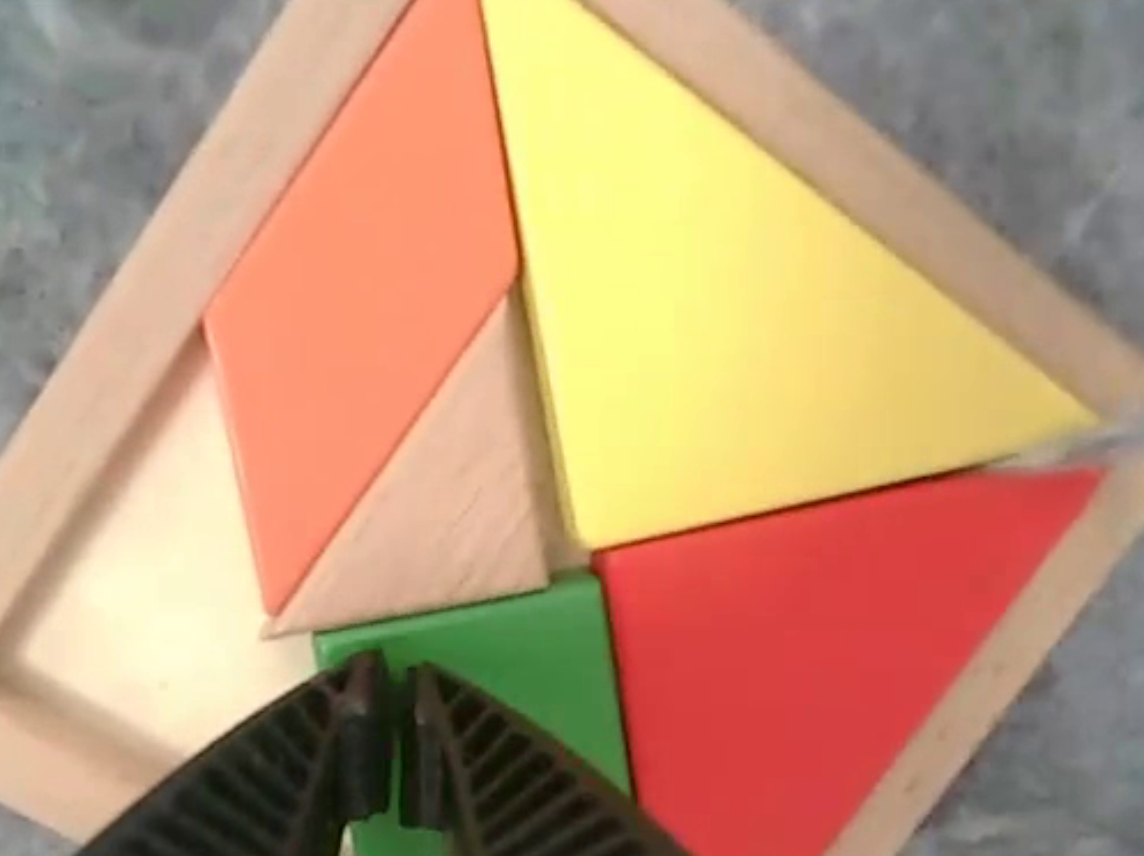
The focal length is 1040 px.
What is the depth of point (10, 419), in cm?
12.2
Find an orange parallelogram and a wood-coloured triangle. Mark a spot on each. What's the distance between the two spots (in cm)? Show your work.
Orange parallelogram: pixel (374, 291), depth ≈ 11.6 cm
Wood-coloured triangle: pixel (443, 523), depth ≈ 12.4 cm
Offset in the image plane ≈ 2.7 cm
Depth offset = 12.4 - 11.6 = 0.8 cm
Straight-line distance = √(offset in the image plane² + depth offset²) = √(2.7² + 0.8²) = 2.8 cm
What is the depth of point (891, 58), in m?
0.13
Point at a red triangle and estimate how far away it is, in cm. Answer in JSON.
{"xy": [822, 661], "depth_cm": 13.1}
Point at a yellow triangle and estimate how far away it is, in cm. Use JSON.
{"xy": [730, 291], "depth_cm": 12.0}
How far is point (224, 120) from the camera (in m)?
0.11
